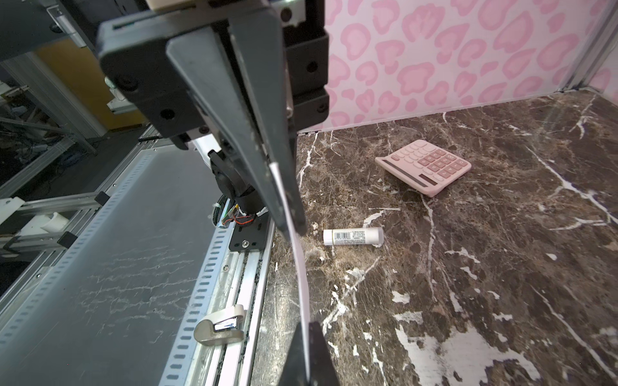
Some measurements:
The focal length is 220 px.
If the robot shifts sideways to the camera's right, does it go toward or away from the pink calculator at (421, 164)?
Toward.
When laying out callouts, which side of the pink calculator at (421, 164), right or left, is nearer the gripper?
Left.
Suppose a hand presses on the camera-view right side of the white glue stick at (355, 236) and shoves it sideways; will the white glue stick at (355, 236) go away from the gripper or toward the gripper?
Toward the gripper.
